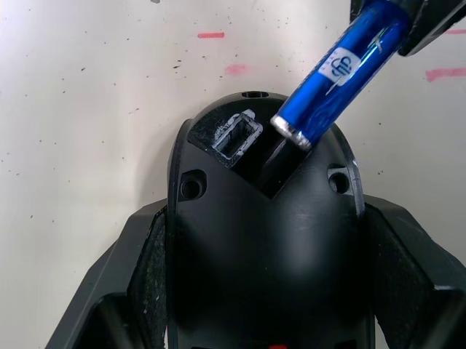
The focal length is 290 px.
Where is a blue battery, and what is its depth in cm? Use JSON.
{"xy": [376, 34], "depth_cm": 6.8}
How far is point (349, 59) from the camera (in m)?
0.07
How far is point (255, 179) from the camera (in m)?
0.08
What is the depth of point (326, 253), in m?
0.07
